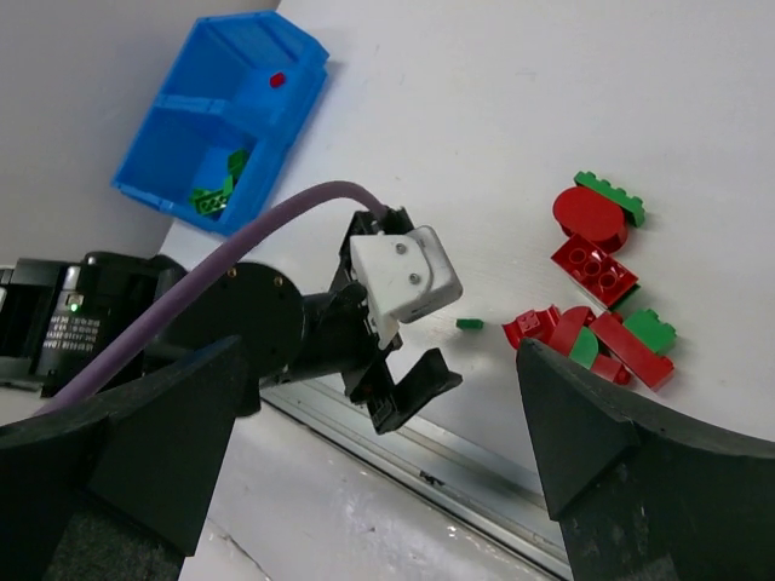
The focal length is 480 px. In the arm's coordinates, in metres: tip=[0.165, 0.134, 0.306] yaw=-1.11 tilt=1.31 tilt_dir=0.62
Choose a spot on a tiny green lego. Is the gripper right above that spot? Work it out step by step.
Tiny green lego: at (631, 205)
Spot straight below the gripper: (584, 430)
Gap right in the picture ≈ 0.067 m
Gap up in the picture ≈ 0.170 m
Picture right, in the arm's axes = (cos(yaw), sin(yaw)) = (cos(-1.11), sin(-1.11)) = (0.445, -0.896)
Picture up, in the arm's axes = (-sin(yaw), cos(yaw)) = (0.896, 0.445)
Move = gap right · picture right + gap up · picture up = 0.067 · (0.445, -0.896) + 0.170 · (0.896, 0.445) = (0.182, 0.016) m
New position = tip + move = (0.165, 0.134) + (0.182, 0.016) = (0.347, 0.150) m
Distance to move = √(0.182² + 0.016²) = 0.183 m
Lined up (within 0.02 m)? 0.183 ≥ 0.02, so no
